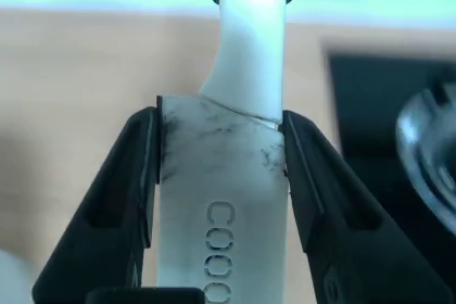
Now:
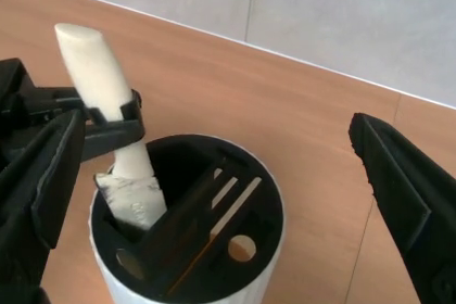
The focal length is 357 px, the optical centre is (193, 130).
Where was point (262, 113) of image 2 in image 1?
[47, 93]
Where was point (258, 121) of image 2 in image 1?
[43, 104]
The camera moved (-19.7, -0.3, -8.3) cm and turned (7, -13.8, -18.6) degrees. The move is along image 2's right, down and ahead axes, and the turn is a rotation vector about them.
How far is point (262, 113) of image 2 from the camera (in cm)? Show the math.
Same point in image 1: (47, 93)
Lens distortion: small
Corrected for the turn = (47, 93) rotated by (-7, 13.8, 18.6) degrees = (151, 109)
Shift in x = 151 − 262 = -111 px
Pixels from centre = 151 − 193 = -42 px
Depth = (focal length × move right − pixels from centre × move ahead) ÷ shift = (357 × (-19.7) − (-42) × (-8.3)) ÷ (-111) = (-7032.9 − 348.6) ÷ (-111) = -7381.5 ÷ (-111) = 66.5 cm
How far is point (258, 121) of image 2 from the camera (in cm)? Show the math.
Same point in image 1: (43, 104)
Lens distortion: small
Corrected for the turn = (43, 104) rotated by (-7, 13.8, 18.6) degrees = (144, 117)
Shift in x = 144 − 258 = -114 px
Pixels from centre = 144 − 193 = -49 px
Depth = (focal length × move right − pixels from centre × move ahead) ÷ shift = (357 × (-19.7) − (-49) × (-8.3)) ÷ (-114) = (-7032.9 − 406.7) ÷ (-114) = -7439.6 ÷ (-114) = 65.3 cm
